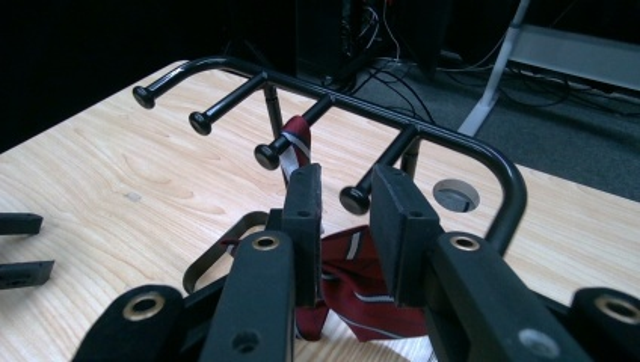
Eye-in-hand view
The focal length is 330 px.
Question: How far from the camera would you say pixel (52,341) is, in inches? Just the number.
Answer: 10.7

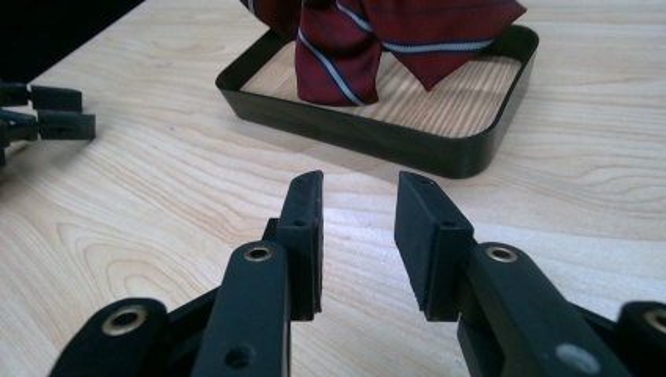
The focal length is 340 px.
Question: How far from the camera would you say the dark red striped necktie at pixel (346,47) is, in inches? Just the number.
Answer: 8.1

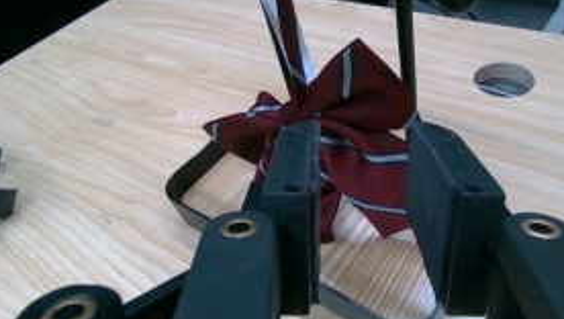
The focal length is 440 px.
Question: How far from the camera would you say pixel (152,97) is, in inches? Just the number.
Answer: 17.9

